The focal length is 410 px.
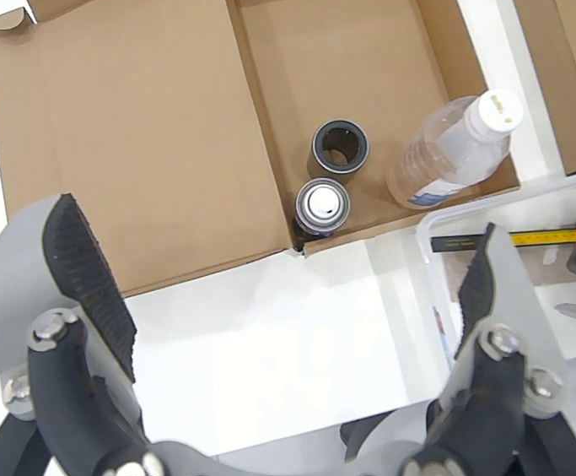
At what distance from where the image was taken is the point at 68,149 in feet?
1.31

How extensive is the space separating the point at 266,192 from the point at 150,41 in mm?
192

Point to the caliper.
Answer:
(512, 240)

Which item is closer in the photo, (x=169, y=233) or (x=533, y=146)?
(x=169, y=233)

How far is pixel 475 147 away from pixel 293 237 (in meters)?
0.18

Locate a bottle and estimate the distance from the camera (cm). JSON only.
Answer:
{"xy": [445, 159], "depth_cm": 28.9}

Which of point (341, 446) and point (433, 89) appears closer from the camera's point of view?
point (433, 89)

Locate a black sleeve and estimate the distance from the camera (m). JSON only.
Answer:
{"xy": [339, 147], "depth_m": 0.381}

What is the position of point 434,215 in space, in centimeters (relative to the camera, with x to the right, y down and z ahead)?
(12.1, -1.8, 32.9)

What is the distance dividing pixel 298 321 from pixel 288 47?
295 millimetres

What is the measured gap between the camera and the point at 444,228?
0.42m

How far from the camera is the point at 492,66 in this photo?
0.43m

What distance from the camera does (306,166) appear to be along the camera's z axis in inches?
16.71

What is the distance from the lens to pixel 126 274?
37.5 cm

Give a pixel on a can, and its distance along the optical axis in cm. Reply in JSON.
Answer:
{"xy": [320, 204], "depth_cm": 31.9}

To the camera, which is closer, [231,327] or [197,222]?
[197,222]

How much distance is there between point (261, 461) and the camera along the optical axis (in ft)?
3.64

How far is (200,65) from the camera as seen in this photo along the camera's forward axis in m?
0.37

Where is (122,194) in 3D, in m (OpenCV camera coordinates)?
(-0.156, -0.041, 0.382)

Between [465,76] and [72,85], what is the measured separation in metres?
0.40

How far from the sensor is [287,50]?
0.43 metres
